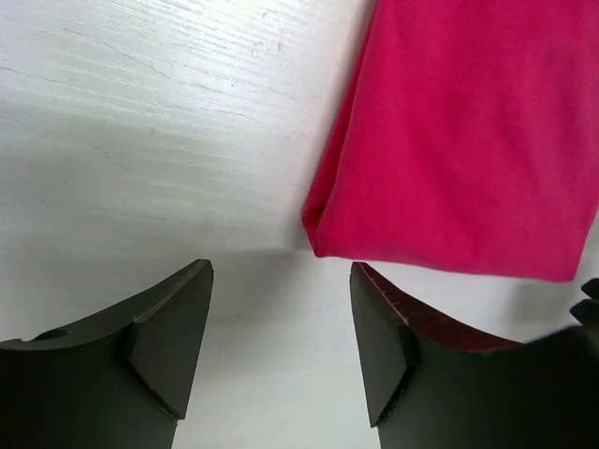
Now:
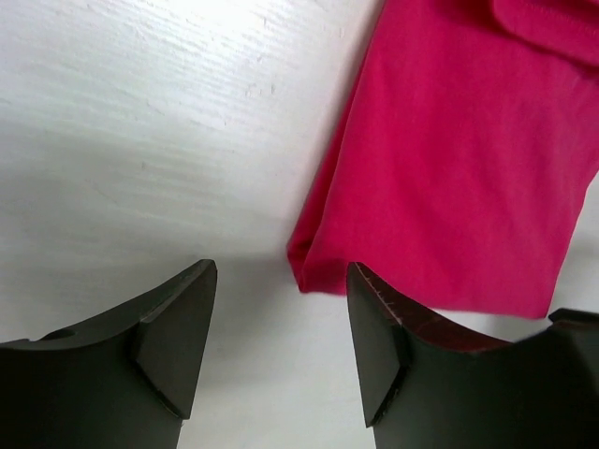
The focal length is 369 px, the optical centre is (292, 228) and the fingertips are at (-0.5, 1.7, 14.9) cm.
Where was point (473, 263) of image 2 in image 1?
[494, 226]
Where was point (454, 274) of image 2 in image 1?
[474, 236]
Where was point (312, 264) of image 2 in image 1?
[326, 228]
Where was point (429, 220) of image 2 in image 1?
[447, 181]
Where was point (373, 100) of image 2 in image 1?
[386, 54]
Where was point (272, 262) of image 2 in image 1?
[286, 228]
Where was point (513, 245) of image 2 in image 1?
[538, 204]
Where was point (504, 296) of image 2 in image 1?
[529, 261]
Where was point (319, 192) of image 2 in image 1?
[332, 153]
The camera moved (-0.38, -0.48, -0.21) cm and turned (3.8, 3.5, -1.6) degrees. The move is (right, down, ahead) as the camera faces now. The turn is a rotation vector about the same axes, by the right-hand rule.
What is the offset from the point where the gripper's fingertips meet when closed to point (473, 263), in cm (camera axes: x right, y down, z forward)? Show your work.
Match in image 1: (494, 226)
Lens distortion: small
With the camera's turn undone = (494, 226) rotated by (-3.8, -3.5, 1.6) degrees = (466, 255)
Shift in y = 255 - 263 = -8 px, too small to triangulate
Depth by eye ≈ 21.4 cm
Right of the camera = (x - centre x) × depth / focal length = (473 - 292) × 21.4 / 369 = 10.5 cm
Down from the camera = (y - centre y) × depth / focal length = (263 - 228) × 21.4 / 369 = 2.0 cm
From the fingertips = (right, down, depth) - fingertips = (10.5, 2.0, 21.4) - (-0.5, 1.7, 14.9) = (11.0, 0.3, 6.5) cm
Is that point where the fingertips would close? no
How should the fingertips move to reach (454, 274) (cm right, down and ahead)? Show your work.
Match in image 1: (474, 236)
Lens distortion: small
With the camera's turn undone = (474, 236) rotated by (-3.8, -3.5, 1.6) degrees = (447, 265)
Shift in y = 265 - 274 = -9 px, too small to triangulate
Depth by eye ≈ 21.1 cm
Right of the camera = (x - centre x) × depth / focal length = (454 - 292) × 21.1 / 369 = 9.3 cm
Down from the camera = (y - centre y) × depth / focal length = (274 - 228) × 21.1 / 369 = 2.6 cm
From the fingertips = (right, down, depth) - fingertips = (9.3, 2.6, 21.1) - (-0.5, 1.7, 14.9) = (9.8, 0.9, 6.2) cm
Is that point where the fingertips would close? no
